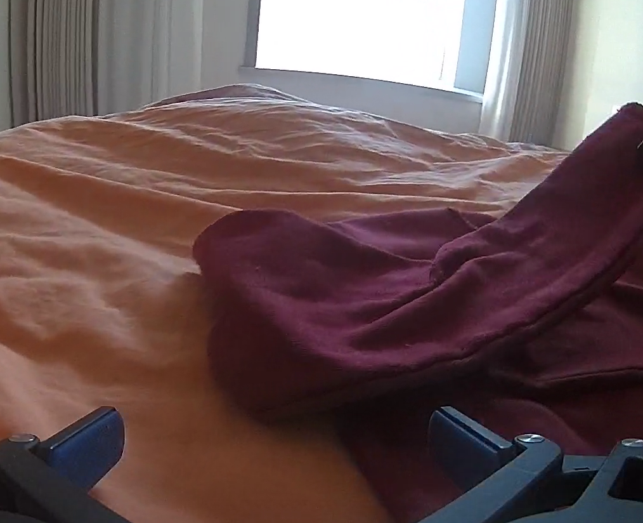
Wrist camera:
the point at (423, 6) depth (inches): 116
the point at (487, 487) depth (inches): 3
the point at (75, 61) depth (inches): 88
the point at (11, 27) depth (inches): 80
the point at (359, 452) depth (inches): 7
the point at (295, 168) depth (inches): 19
